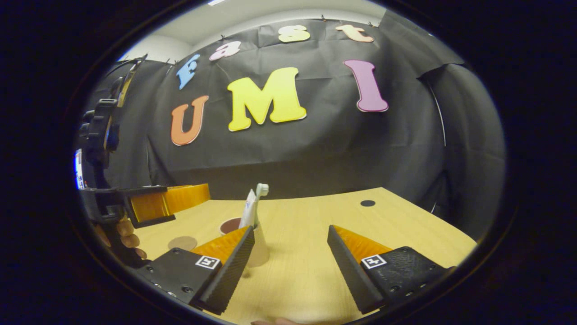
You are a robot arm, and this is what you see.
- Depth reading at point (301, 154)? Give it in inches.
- Around 21.7 inches.
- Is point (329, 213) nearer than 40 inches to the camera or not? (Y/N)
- Y
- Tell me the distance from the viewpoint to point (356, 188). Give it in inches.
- The camera is 21.9 inches from point (356, 188).
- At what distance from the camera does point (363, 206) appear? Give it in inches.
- Around 16.2 inches.
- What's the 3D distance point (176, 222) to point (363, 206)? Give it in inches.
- Estimated: 26.4 inches.
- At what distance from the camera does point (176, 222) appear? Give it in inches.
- Estimated at 14.8 inches.
